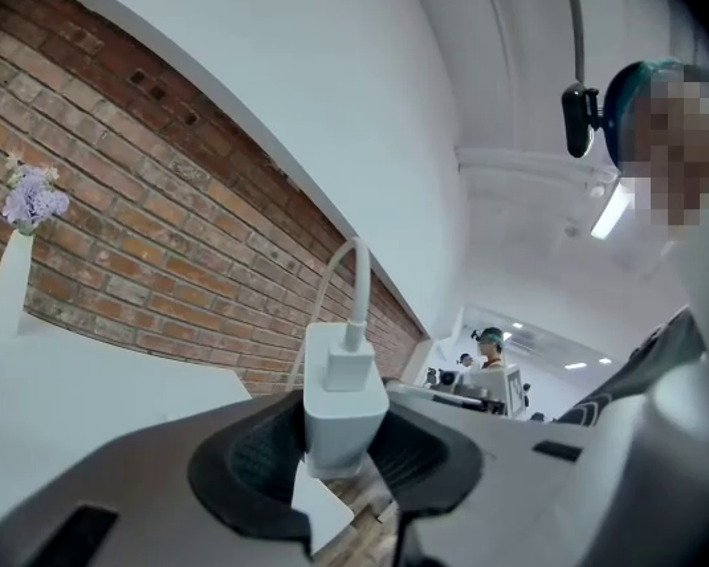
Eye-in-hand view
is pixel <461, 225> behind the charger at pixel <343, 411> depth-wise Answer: Yes
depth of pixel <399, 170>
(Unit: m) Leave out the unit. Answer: 0.9
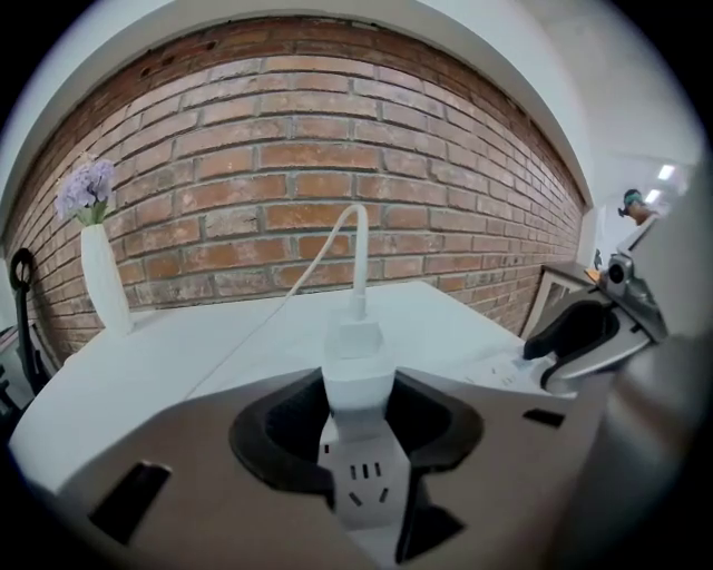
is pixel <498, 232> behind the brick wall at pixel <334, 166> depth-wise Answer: Yes
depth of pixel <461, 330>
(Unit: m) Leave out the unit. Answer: 0.2
